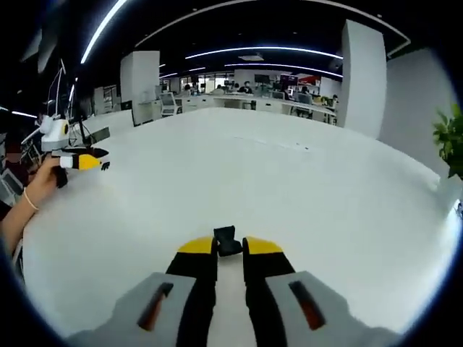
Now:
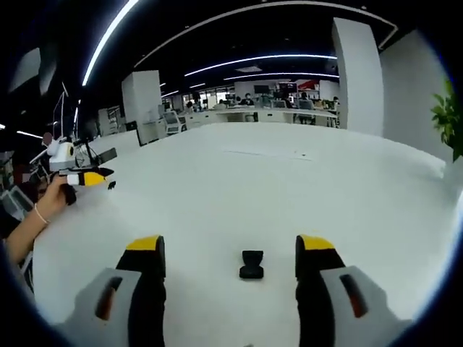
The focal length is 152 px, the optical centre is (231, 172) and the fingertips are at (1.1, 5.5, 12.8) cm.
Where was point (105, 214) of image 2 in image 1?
[96, 198]
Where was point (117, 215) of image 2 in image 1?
[110, 199]
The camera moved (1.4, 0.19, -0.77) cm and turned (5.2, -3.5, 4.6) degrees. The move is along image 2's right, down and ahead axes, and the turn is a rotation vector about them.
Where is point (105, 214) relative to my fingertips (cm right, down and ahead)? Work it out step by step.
Match in image 1: (96, 198)
Lens distortion: too large to triangulate
Estimated depth ~ 18.7 cm
Right of the camera ~ -21.7 cm
Down from the camera ~ 7.2 cm
From the fingertips = (right, down, depth) - fingertips = (-21.7, 7.2, 18.7) - (1.1, 5.5, 12.8) = (-22.8, 1.7, 5.9) cm
Between the fingers? no
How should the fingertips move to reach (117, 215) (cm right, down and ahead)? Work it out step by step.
Match in image 1: (110, 199)
Lens distortion: too large to triangulate
Estimated depth ~ 18.9 cm
Right of the camera ~ -18.4 cm
Down from the camera ~ 6.9 cm
From the fingertips = (right, down, depth) - fingertips = (-18.4, 6.9, 18.9) - (1.1, 5.5, 12.8) = (-19.5, 1.4, 6.1) cm
Between the fingers? no
